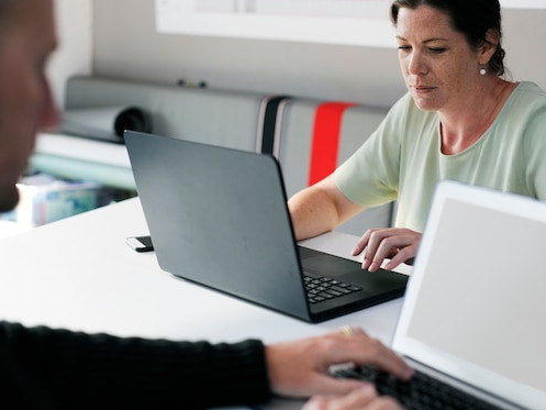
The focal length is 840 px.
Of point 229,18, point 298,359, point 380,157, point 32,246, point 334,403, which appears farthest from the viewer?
point 229,18

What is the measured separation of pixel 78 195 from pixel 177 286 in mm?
1886

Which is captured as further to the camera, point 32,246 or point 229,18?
point 229,18

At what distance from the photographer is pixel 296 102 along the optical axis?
9.24 feet

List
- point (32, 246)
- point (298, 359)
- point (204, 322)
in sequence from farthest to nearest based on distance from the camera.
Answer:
point (32, 246) → point (204, 322) → point (298, 359)

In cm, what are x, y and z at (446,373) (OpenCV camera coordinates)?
(23, 22, 108)

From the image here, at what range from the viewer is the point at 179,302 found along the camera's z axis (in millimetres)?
1376

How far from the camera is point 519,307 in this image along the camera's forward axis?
102cm

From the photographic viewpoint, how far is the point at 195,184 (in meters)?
1.34

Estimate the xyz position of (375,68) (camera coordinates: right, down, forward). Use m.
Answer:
(0.34, -0.46, 2.79)

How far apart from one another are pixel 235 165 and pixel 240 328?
246 millimetres

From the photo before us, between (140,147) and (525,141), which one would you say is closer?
(140,147)

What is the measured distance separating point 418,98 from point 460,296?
0.83 m

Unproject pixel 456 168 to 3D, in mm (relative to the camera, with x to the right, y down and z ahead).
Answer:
(403, -80, 1831)

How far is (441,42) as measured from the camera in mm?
1800

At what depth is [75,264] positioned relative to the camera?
1.56m

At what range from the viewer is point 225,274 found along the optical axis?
1.38 metres

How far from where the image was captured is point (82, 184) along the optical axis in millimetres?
3264

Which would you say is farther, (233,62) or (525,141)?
(233,62)

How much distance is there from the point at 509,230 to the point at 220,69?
7.61ft

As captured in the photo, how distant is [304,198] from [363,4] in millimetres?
1173

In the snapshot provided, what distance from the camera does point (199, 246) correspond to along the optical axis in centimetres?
140

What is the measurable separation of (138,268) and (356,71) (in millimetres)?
1518
